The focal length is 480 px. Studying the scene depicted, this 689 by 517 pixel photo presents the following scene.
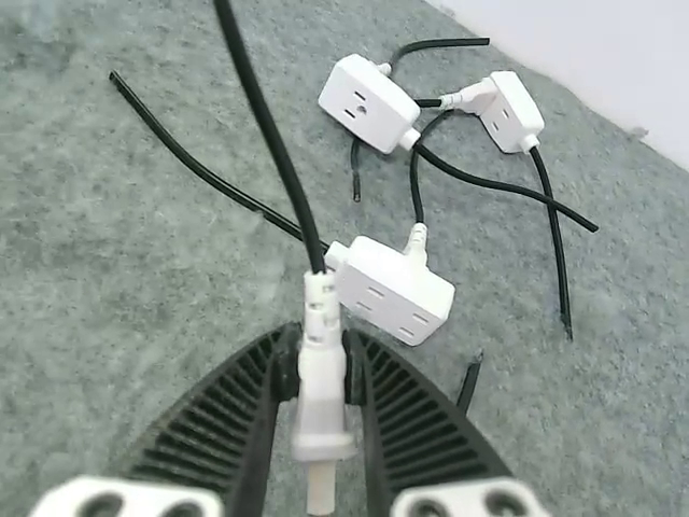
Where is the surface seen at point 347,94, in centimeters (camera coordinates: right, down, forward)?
(-0.4, -8.7, 25.6)

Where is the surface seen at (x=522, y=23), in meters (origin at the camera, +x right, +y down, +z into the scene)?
(0.132, -0.187, 0.387)

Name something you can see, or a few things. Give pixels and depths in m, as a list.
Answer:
- white two-prong plug (320, 389): 0.118 m

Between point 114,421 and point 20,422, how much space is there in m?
0.027

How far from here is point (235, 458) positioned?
8.5 centimetres

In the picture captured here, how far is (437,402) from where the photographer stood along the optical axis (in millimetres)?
99

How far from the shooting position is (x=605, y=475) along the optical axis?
22.8cm

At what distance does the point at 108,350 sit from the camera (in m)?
0.170

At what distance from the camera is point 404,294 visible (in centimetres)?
19.6

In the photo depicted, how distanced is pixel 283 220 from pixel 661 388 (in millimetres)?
229

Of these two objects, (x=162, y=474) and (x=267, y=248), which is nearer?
(x=162, y=474)

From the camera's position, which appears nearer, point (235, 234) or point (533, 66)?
point (235, 234)

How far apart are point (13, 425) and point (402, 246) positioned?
0.569 ft

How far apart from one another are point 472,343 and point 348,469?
0.090 metres

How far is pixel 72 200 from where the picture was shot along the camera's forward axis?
192 mm

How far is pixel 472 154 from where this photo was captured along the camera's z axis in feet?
1.026

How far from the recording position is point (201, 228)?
8.21 inches

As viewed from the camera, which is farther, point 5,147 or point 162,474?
point 5,147
